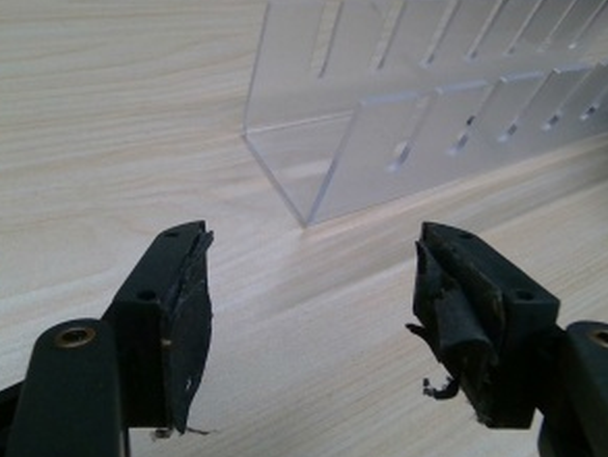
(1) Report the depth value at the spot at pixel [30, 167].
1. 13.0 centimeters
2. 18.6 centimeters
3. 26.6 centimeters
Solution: 2
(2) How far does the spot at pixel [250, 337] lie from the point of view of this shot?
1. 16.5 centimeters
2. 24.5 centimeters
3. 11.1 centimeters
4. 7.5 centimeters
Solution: 1
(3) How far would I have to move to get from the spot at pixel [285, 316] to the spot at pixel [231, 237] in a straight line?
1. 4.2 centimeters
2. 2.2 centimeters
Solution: 1
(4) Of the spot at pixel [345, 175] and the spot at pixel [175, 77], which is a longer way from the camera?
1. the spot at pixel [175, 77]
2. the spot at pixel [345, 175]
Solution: 1
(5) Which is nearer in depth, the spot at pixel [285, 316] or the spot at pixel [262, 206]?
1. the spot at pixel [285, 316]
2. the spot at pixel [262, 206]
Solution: 1
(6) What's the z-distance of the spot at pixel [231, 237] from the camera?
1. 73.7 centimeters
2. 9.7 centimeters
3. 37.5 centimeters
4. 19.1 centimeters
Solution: 4
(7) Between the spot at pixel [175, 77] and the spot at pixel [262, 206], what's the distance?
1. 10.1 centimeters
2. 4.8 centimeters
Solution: 1
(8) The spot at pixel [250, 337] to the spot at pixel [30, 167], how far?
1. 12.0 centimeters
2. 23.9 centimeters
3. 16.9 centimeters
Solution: 1
